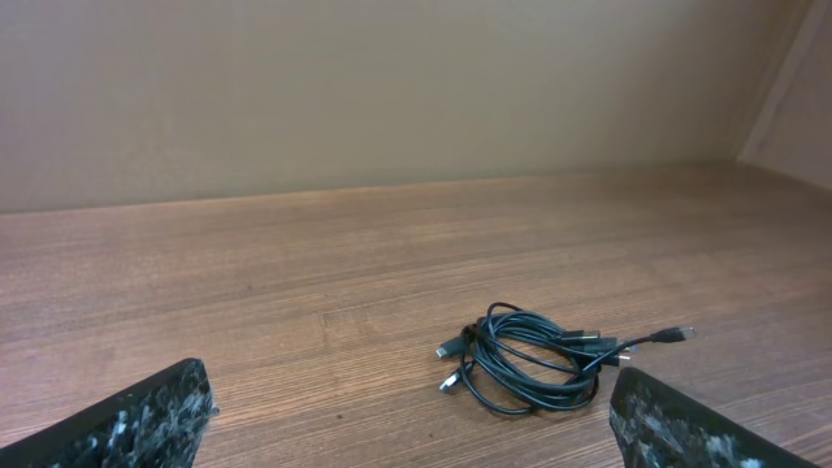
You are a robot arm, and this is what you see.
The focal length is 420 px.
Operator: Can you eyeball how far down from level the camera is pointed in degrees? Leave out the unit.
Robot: 29
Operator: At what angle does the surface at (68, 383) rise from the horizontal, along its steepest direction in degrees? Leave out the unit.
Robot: 0
